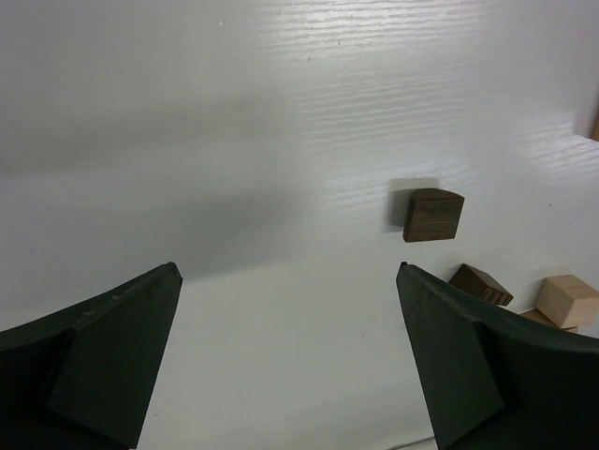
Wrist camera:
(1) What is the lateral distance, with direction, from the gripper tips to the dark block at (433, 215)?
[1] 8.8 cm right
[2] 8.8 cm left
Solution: [1] 8.8 cm right
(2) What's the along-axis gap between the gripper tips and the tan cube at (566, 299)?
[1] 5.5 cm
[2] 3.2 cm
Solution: [1] 5.5 cm
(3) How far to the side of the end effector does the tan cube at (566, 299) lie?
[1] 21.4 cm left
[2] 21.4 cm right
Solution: [2] 21.4 cm right
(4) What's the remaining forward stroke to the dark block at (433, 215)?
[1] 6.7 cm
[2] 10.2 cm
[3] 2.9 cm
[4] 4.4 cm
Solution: [1] 6.7 cm
